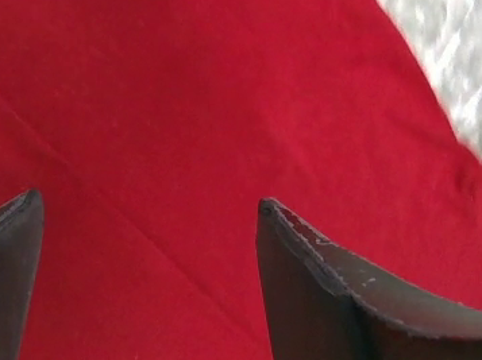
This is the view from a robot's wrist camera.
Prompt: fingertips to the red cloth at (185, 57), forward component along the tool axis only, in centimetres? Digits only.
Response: 15.9

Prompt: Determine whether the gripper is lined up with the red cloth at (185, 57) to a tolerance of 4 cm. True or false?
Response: false

